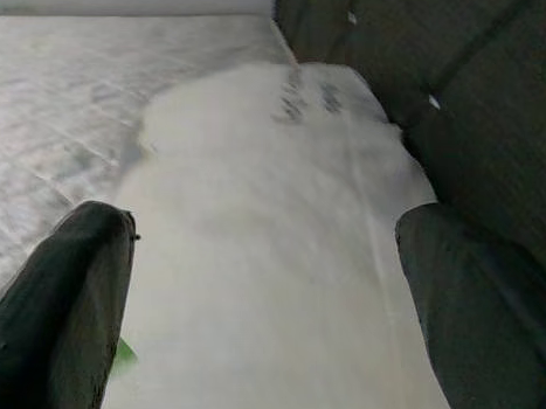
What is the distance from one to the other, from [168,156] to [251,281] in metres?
0.175

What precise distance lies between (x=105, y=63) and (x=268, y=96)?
0.650m

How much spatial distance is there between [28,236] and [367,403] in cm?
45.0

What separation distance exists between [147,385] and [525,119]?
304 millimetres

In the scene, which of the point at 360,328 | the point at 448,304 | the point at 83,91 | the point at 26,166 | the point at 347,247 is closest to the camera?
the point at 448,304

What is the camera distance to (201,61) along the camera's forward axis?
3.366 ft

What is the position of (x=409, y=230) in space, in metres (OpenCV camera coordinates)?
(0.029, 0.006, 0.104)

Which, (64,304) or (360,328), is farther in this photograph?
(360,328)

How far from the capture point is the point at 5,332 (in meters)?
0.058

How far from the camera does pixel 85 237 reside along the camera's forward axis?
0.077 metres

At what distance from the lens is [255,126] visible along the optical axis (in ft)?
1.406

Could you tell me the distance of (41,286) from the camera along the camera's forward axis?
0.212 ft

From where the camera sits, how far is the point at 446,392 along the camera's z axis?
0.294 ft

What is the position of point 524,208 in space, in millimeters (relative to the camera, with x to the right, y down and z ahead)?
(177, 3, 353)

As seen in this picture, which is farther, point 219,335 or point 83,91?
point 83,91

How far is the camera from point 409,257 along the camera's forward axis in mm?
104

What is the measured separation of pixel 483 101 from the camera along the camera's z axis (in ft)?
1.298
